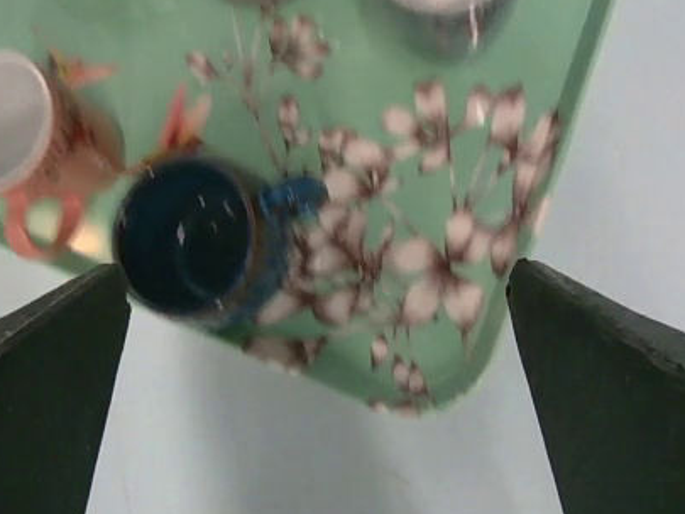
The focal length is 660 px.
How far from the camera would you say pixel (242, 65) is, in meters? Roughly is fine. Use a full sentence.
In camera coordinates, pixel (242, 65) has a depth of 0.38 meters.
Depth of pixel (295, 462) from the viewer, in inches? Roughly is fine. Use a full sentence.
The camera sees pixel (295, 462) at a depth of 14 inches.
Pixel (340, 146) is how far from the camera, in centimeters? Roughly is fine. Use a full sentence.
The z-distance from the camera to pixel (340, 146) is 36 centimeters.
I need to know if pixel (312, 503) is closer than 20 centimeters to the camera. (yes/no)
No
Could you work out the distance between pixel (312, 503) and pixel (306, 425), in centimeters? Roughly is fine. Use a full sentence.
The Euclidean distance from pixel (312, 503) to pixel (306, 425) measures 4 centimeters.
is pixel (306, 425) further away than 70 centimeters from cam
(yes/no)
No
